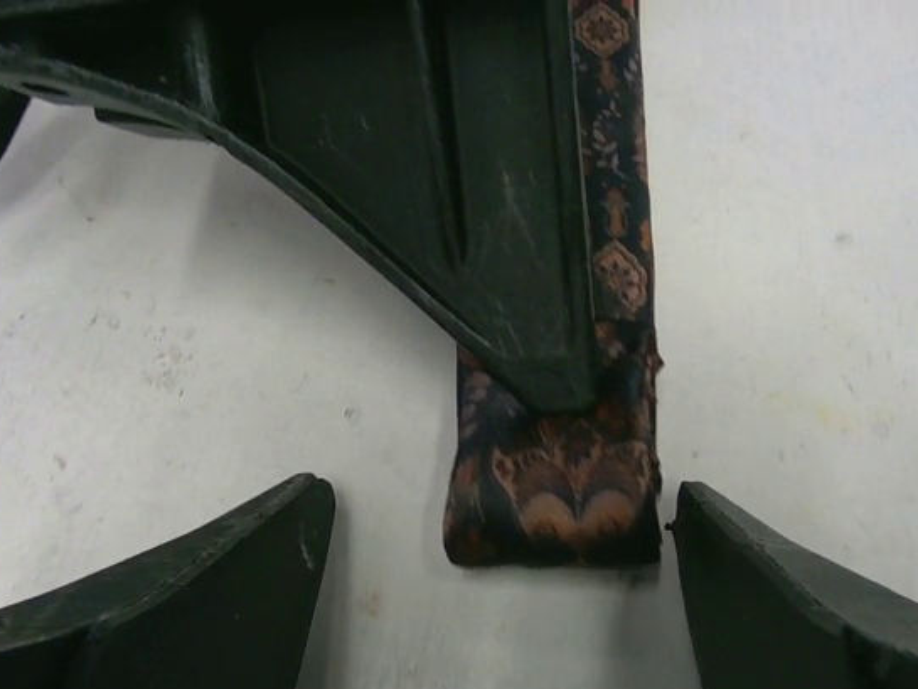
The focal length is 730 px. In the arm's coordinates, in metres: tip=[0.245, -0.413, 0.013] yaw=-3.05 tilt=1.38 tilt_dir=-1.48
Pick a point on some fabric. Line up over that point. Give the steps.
Fabric: pixel (555, 489)
Spot straight below the gripper: (498, 496)
Gap right in the picture ≈ 0.011 m
Gap up in the picture ≈ -0.004 m
Picture right, in the arm's axes = (cos(yaw), sin(yaw)) = (cos(-3.05), sin(-3.05)) = (-0.996, -0.091)
Picture up, in the arm's axes = (-sin(yaw), cos(yaw)) = (0.091, -0.996)
Move = gap right · picture right + gap up · picture up = 0.011 · (-0.996, -0.091) + (-0.004) · (0.091, -0.996) = (-0.011, 0.003) m
Target = tip + move = (0.245, -0.413) + (-0.011, 0.003) = (0.234, -0.410) m
Distance to move = √((-0.011)² + 0.003²) = 0.011 m
Lined up before the move (within 0.02 m)? 0.011 < 0.02, so yes
